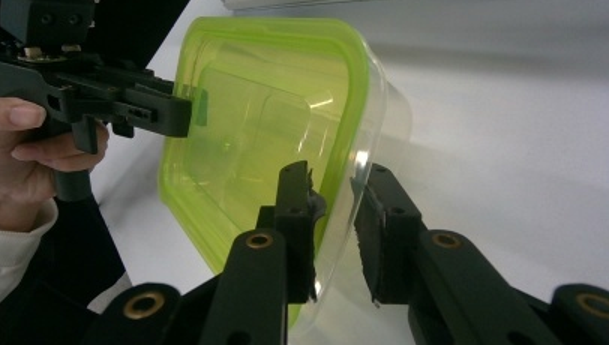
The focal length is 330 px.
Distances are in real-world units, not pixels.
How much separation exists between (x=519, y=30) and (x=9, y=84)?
28.4 cm

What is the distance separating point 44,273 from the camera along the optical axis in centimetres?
38.2

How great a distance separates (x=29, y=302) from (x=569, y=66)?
1.756 feet

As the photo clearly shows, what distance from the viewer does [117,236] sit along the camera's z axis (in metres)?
0.311

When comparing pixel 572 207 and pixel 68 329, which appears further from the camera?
pixel 68 329

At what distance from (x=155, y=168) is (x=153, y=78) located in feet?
0.394

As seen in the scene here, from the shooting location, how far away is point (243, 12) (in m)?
0.348

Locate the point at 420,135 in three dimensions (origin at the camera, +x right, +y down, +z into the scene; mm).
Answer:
(58, -18, 162)

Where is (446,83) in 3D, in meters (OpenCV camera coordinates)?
(0.072, -0.046, 0.165)

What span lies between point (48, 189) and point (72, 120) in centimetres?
11.6

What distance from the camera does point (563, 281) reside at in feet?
0.354

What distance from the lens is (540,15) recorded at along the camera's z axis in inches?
5.86

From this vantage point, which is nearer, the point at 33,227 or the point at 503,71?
the point at 503,71

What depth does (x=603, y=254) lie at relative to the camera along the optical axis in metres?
0.105

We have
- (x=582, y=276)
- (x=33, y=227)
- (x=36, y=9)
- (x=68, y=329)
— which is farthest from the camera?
(x=68, y=329)

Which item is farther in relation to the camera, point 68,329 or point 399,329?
point 68,329

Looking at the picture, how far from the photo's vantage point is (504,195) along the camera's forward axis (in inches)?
5.06

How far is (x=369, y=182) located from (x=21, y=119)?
0.715ft

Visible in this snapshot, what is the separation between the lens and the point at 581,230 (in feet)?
0.362

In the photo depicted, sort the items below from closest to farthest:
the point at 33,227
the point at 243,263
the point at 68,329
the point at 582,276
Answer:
the point at 243,263 < the point at 582,276 < the point at 33,227 < the point at 68,329

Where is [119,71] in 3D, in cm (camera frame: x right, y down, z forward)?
(-13.2, -7.2, 23.1)

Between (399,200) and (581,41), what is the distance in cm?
12.4

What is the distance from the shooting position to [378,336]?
0.136 metres
